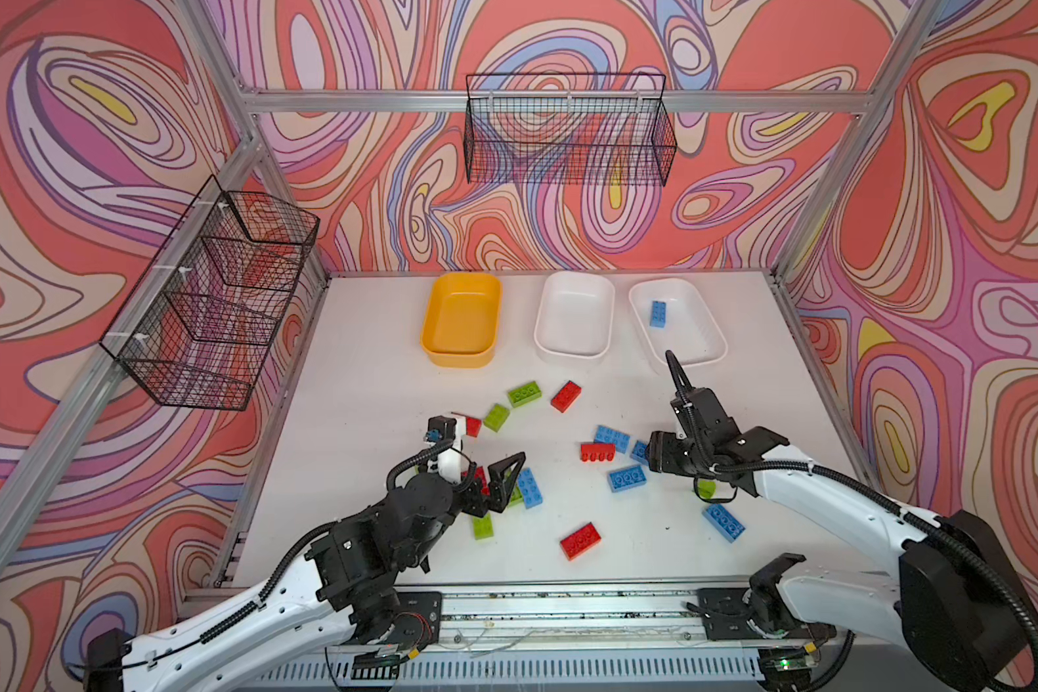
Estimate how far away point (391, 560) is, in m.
0.558
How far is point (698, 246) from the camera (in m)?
1.245
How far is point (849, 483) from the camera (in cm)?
52.5
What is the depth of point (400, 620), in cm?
73.4
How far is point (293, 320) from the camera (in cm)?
115.2
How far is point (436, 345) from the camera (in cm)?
109.6
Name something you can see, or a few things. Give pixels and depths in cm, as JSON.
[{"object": "red lego brick", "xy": [562, 400], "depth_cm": 99.1}, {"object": "red lego brick", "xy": [575, 545], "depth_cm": 80.8}]
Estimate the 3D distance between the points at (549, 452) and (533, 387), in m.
0.142
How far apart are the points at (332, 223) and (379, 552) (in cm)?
84.6
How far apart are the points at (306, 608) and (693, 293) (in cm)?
95.3
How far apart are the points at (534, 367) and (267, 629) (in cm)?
66.9
